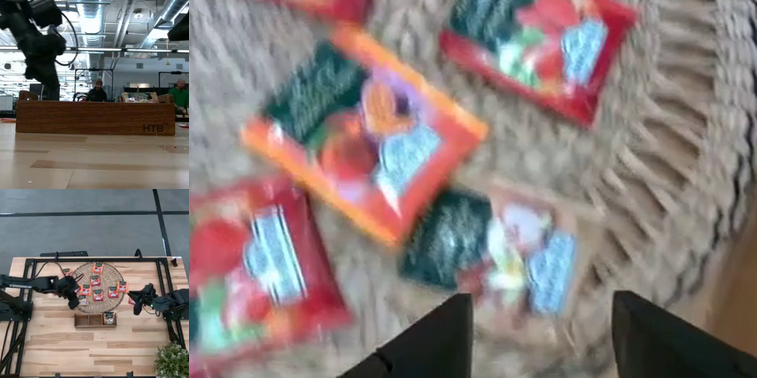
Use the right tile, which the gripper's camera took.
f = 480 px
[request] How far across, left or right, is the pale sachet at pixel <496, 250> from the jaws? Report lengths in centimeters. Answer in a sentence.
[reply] Taken left-right from the claw, the pale sachet at pixel <496, 250> is located 1.3 centimeters to the left.
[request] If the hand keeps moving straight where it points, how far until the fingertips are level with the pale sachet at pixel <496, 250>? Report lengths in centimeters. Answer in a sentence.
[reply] Looking down the gripper's axis, the fingertips are behind the pale sachet at pixel <496, 250> by 7.9 centimeters.
